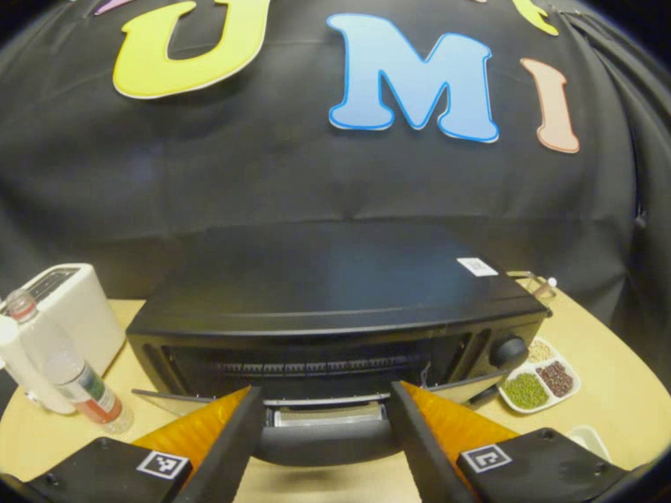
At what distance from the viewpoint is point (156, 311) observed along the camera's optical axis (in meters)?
0.175

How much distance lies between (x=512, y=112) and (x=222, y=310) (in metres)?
0.629

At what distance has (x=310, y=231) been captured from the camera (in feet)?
1.148

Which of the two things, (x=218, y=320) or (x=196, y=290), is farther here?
(x=196, y=290)

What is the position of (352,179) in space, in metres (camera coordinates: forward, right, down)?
(0.485, 0.031, -0.145)

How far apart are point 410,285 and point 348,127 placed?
1.159 ft

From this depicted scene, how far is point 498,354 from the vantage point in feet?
0.615

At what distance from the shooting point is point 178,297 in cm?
19.8

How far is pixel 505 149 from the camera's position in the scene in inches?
18.51

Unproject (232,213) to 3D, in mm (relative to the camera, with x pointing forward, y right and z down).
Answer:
(472, -180, -77)

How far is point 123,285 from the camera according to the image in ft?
1.620

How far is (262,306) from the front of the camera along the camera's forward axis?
18.8 cm

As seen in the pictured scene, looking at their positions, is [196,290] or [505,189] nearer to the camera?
[196,290]

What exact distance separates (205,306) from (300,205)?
1.089 ft

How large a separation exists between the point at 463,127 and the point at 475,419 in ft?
1.815

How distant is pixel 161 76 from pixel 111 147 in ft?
0.578

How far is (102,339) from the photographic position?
0.296 m

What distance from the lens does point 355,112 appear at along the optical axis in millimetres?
439

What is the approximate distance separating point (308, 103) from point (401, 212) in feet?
0.923

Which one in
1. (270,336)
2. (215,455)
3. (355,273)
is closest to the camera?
(215,455)

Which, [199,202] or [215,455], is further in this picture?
[199,202]

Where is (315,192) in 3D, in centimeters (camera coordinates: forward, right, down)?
(48.3, -3.3, -11.7)

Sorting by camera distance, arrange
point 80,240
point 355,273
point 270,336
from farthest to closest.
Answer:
point 80,240 → point 355,273 → point 270,336
